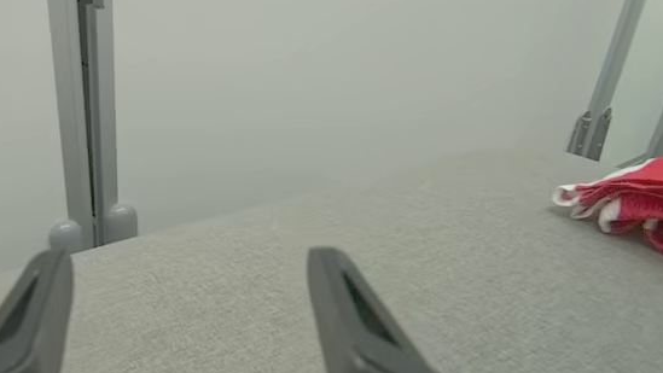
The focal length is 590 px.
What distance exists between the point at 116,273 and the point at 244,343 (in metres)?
0.105

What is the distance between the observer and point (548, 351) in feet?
1.040

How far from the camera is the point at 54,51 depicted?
0.557 m

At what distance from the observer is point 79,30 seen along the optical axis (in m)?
0.572

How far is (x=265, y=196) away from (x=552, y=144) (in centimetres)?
66.6

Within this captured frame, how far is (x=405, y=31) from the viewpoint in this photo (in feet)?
2.884

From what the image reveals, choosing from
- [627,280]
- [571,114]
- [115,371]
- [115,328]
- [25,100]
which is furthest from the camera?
[571,114]

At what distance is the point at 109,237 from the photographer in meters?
0.684

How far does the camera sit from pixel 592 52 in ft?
3.944

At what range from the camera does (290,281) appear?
34.7cm

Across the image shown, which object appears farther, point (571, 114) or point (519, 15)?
point (571, 114)

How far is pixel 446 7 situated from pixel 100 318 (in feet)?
2.459

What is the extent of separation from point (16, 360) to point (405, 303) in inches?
11.16

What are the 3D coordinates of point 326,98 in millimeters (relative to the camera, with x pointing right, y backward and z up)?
(-9, -831, 119)

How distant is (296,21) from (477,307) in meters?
0.500

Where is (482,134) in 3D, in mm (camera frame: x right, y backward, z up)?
(251, -1096, 86)

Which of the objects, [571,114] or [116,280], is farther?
[571,114]

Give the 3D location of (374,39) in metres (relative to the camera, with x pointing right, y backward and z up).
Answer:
(0.055, -0.848, 0.199)

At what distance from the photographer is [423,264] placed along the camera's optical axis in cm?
38.4

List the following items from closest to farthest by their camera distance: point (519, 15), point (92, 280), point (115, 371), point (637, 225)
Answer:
point (115, 371), point (92, 280), point (637, 225), point (519, 15)

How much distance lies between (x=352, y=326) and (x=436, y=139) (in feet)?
3.120

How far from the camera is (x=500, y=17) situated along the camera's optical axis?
99.6cm

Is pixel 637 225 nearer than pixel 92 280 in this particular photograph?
No
